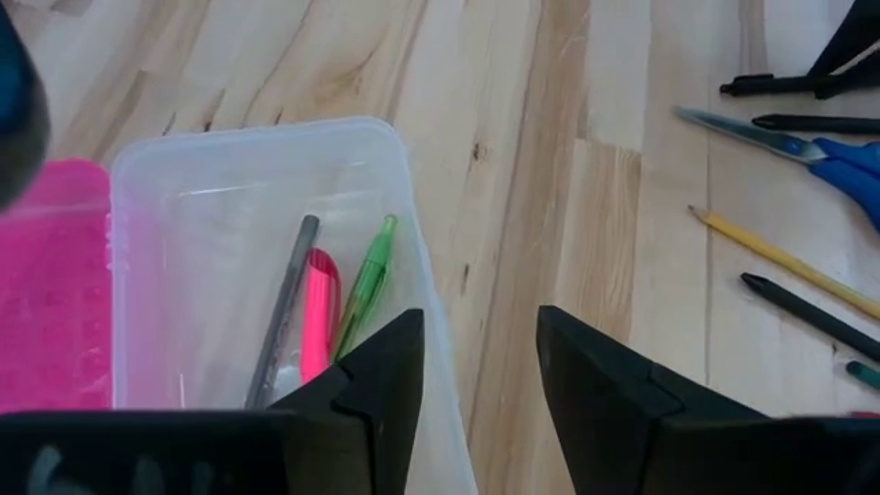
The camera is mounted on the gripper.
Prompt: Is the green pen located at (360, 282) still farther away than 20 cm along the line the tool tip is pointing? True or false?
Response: False

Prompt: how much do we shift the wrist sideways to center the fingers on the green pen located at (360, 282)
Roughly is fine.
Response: Left: 0.05 m

